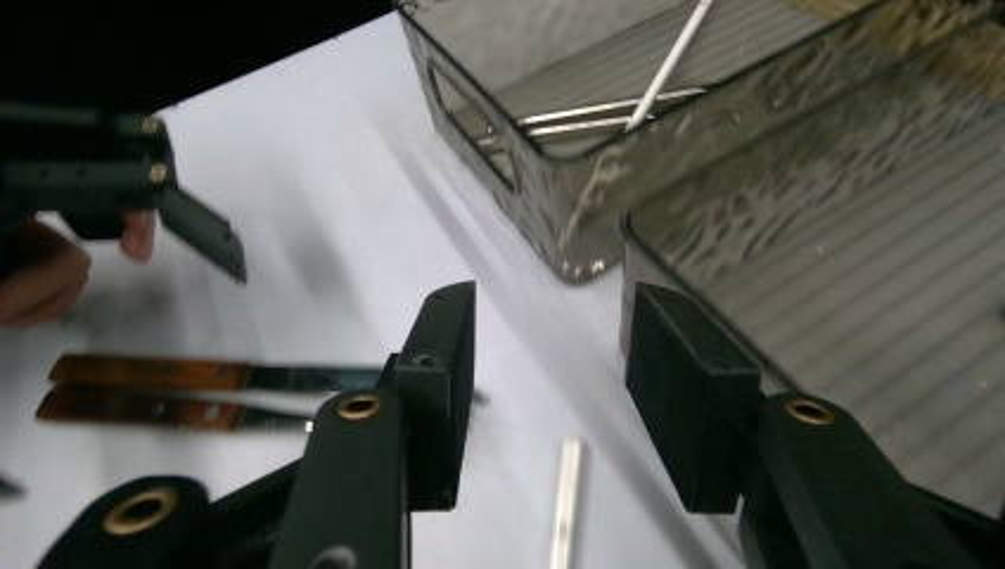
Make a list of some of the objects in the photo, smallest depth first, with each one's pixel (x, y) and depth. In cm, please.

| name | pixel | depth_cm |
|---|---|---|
| white stick | [567, 489] | 18.2 |
| gray translucent plastic basket | [854, 245] | 22.1 |
| knife with wooden handle | [62, 404] | 22.9 |
| knife with wooden handle | [72, 368] | 23.5 |
| white stick | [634, 122] | 28.1 |
| gray translucent plastic basket | [484, 67] | 30.5 |

